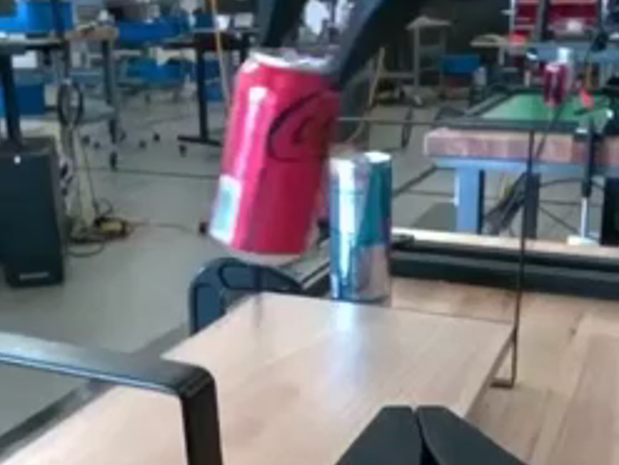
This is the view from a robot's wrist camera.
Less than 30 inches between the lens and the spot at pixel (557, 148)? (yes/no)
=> no
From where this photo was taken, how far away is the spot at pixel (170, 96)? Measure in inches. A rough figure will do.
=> around 208 inches
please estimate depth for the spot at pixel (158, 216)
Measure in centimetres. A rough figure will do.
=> around 435 centimetres
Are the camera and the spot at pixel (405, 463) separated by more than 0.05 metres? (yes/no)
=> yes
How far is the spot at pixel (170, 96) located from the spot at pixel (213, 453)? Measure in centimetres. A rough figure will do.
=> around 527 centimetres
